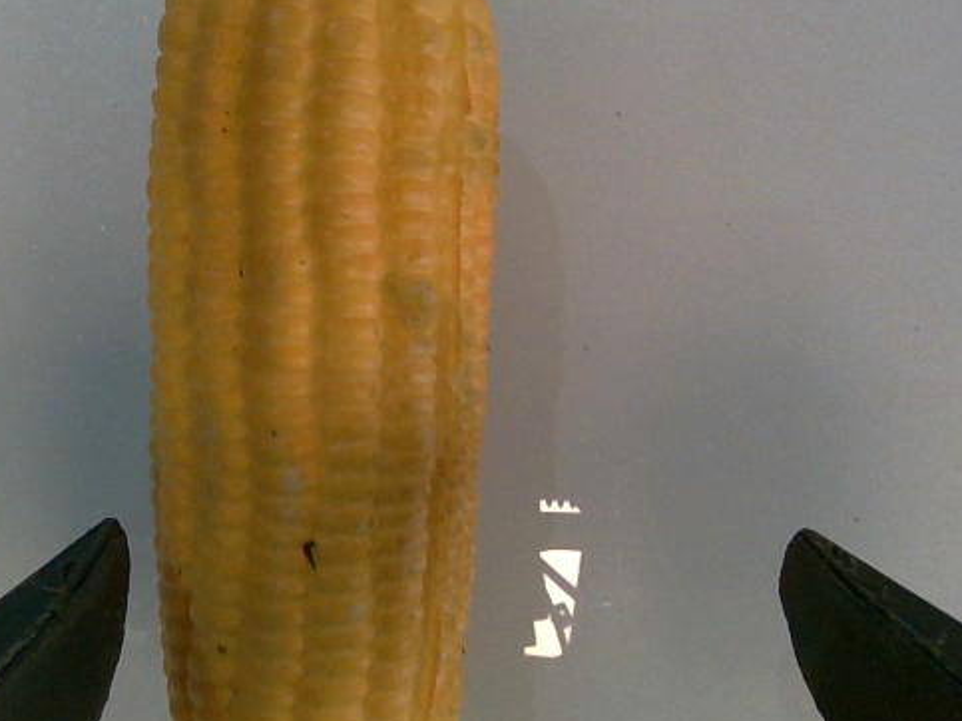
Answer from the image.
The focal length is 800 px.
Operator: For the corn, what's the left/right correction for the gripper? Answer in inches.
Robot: 0.6 in to the left
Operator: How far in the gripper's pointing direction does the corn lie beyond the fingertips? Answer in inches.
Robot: 0.3 in
